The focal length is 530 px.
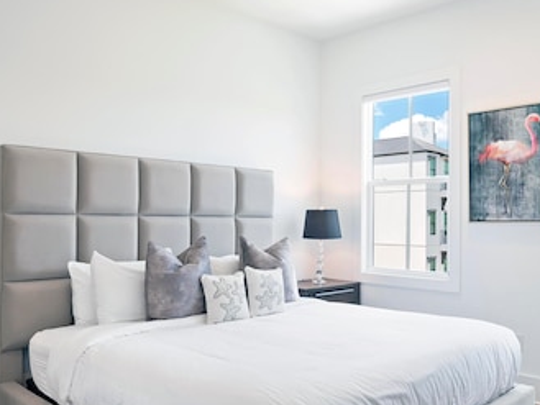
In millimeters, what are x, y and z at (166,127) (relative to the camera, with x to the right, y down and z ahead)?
(-751, -549, 3952)

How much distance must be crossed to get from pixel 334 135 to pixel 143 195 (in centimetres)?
213

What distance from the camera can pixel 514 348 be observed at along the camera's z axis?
9.01ft

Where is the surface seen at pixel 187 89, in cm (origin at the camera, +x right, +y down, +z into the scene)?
(-62, -86, 411)

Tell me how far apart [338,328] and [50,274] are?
1729 mm

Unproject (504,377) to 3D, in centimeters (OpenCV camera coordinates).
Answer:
(120, 89, 261)

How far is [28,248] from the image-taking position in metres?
3.10

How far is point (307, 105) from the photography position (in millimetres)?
5073

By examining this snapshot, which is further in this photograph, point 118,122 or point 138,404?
point 118,122

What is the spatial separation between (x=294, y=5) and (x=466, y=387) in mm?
3184

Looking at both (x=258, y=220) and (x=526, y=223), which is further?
(x=258, y=220)

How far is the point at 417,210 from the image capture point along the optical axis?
4548mm

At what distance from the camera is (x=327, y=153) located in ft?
16.8

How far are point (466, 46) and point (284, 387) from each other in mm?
3279

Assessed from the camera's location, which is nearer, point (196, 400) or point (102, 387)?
point (196, 400)

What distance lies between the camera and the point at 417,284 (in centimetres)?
432

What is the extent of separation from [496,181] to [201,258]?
223 cm

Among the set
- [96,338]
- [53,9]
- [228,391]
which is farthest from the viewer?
[53,9]

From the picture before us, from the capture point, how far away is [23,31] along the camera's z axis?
3283 mm

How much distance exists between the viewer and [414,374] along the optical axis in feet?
6.75

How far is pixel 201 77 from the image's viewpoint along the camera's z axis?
4.20 metres

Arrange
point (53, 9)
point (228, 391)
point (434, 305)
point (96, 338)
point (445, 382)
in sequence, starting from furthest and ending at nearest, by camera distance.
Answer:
point (434, 305) → point (53, 9) → point (96, 338) → point (445, 382) → point (228, 391)

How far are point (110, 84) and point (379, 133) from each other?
2.43 meters
